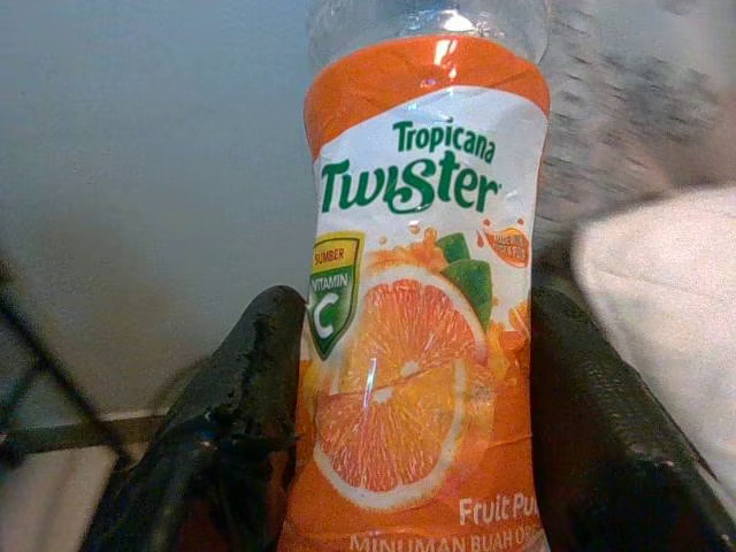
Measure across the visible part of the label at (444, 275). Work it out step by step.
Actual size ~ 3.9 cm
Opposite edges: (311, 275), (530, 276)
Apparent size = sqrt((530 - 311)**2 + (276 - 275)**2) = 219 px
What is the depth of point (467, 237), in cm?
7.7
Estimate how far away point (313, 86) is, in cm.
9.0
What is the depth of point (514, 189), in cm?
8.4
